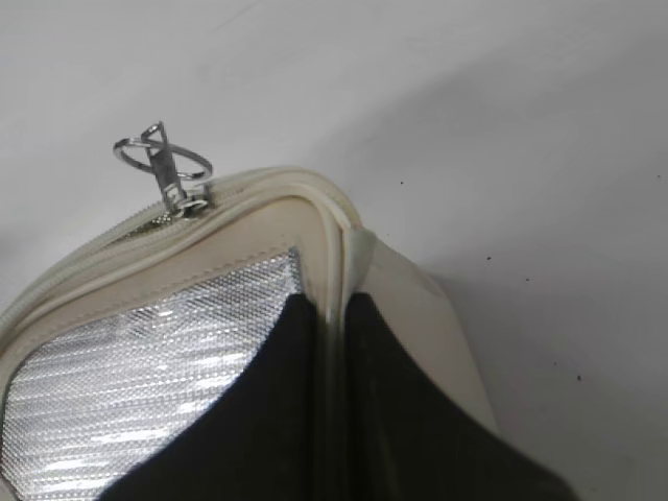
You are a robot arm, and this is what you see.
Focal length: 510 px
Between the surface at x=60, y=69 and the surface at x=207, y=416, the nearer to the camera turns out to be the surface at x=207, y=416.
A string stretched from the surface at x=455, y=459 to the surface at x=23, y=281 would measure 37 cm.
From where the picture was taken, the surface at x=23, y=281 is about 35 cm away.
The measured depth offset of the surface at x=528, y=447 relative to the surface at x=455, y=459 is 14 cm.
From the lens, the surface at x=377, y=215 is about 26 cm away.
